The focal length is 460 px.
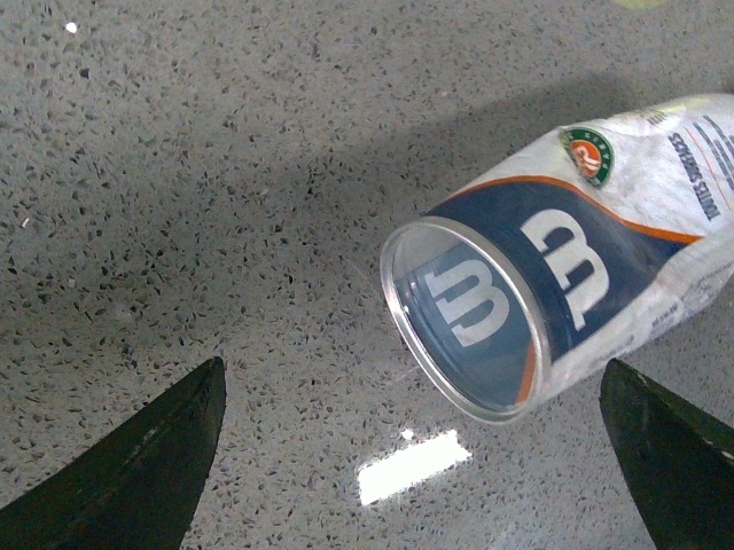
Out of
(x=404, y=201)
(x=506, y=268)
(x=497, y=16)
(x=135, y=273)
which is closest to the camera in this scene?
(x=506, y=268)

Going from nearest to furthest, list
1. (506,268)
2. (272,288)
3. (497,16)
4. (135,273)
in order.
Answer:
(506,268) < (135,273) < (272,288) < (497,16)

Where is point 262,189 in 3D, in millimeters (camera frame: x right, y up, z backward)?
(-38, 34, -167)

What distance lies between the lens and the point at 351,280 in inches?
7.14

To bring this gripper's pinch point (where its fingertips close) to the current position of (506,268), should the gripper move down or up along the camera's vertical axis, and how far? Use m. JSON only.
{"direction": "up", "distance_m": 0.025}

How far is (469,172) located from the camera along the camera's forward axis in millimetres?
209

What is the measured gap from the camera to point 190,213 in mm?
155

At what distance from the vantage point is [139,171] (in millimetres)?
149

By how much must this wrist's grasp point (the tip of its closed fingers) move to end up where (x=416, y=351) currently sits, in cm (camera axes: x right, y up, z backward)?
(1.2, -0.7, -8.7)

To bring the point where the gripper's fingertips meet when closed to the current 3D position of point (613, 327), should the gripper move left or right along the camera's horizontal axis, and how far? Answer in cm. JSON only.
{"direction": "right", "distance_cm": 6.8}

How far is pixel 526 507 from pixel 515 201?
158mm

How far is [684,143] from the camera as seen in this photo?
0.561 feet

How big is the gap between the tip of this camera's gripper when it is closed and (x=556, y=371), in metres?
0.055

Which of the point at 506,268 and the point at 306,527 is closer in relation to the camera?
the point at 506,268

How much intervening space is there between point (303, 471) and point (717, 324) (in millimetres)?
294

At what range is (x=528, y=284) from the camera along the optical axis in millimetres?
124

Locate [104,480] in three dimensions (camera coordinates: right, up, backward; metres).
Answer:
(-0.037, -0.028, -0.065)

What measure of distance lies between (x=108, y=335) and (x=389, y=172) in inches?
4.72

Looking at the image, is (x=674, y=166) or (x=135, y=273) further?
(x=674, y=166)

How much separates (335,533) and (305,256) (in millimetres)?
106

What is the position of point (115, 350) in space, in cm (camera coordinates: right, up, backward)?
(-7.9, -2.1, -14.2)

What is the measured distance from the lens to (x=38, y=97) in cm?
13.7

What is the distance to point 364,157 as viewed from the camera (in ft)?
0.613

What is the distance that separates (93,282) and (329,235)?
0.268ft

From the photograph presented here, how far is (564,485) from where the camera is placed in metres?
0.230

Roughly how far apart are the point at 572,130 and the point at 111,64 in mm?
160
